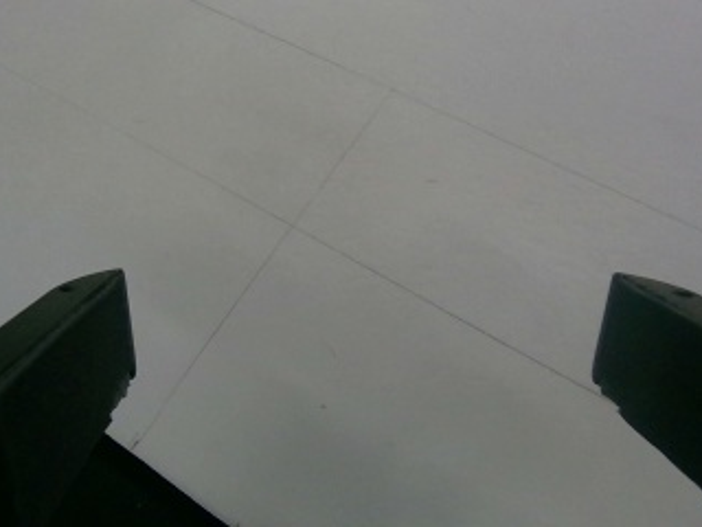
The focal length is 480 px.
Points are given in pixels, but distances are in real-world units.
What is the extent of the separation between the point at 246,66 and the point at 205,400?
0.168 m

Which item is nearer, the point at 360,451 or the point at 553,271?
the point at 360,451

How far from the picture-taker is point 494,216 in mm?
217

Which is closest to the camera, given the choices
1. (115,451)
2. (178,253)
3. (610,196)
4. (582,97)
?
(115,451)

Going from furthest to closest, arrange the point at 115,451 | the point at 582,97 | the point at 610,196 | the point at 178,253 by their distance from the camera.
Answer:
the point at 582,97 → the point at 610,196 → the point at 178,253 → the point at 115,451

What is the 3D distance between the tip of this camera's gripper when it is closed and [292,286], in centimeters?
8.9

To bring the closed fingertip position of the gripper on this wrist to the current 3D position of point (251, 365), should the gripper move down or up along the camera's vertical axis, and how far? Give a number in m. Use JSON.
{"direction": "down", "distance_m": 0.033}

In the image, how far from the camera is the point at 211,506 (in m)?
0.164

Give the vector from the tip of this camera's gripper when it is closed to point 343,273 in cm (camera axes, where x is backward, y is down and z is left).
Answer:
(-8.9, -0.2, 0.4)

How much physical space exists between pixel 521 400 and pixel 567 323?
0.038m

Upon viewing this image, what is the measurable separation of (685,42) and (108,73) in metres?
0.306

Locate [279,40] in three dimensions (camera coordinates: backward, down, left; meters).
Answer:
(-0.253, -0.119, 0.038)

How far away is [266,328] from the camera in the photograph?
190mm

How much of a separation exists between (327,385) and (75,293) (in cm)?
11.9

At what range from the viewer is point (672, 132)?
9.50 inches

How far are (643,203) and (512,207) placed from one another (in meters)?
0.060

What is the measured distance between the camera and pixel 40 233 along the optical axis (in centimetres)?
20.0

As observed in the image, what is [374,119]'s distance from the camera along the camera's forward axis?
234mm

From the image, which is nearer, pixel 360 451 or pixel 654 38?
pixel 360 451

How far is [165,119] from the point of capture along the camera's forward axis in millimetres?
228

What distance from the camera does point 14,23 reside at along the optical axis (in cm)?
24.9

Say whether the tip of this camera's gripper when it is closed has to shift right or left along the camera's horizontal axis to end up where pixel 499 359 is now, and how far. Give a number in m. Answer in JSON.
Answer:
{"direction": "right", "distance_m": 0.057}

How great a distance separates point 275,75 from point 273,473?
187mm

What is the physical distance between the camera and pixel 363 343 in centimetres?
19.0

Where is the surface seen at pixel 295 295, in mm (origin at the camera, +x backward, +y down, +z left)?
(-196, 13, 23)

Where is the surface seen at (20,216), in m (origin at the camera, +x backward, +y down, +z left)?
(-0.203, -0.021, 0.148)

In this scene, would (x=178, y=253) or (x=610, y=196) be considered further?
(x=610, y=196)
